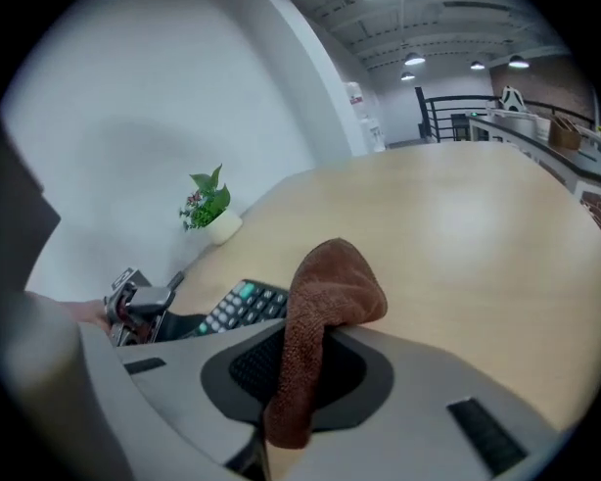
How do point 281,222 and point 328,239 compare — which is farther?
point 281,222

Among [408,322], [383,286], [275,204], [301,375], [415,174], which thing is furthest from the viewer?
[275,204]

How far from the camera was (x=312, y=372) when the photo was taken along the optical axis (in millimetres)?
77

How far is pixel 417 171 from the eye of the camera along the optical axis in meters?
0.260

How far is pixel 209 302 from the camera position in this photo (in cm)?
24.7

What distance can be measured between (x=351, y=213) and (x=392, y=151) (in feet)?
1.263

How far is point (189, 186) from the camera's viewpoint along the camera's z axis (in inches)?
18.09

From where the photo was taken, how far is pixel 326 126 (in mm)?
898

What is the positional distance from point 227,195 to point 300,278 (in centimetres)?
44.2

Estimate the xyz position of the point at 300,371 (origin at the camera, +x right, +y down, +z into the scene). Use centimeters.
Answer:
(0.0, 8.7, 7.7)

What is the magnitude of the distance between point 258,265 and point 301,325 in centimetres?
19.6

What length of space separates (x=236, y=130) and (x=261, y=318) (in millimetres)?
792

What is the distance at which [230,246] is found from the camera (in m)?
0.401

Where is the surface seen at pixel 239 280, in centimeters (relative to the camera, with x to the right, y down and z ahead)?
(-11.4, 7.4, 25.6)

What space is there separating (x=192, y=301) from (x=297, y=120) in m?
1.186

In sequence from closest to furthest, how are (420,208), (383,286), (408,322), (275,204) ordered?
(408,322), (383,286), (420,208), (275,204)

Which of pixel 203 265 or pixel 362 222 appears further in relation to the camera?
pixel 203 265

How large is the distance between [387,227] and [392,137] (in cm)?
559.1

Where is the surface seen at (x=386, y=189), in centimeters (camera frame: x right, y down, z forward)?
(17.3, -10.4, 26.4)

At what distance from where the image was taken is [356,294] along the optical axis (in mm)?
101

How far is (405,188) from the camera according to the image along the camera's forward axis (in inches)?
9.30

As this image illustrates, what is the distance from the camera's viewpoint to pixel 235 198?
23.83 inches

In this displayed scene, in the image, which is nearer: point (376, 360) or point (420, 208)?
point (376, 360)
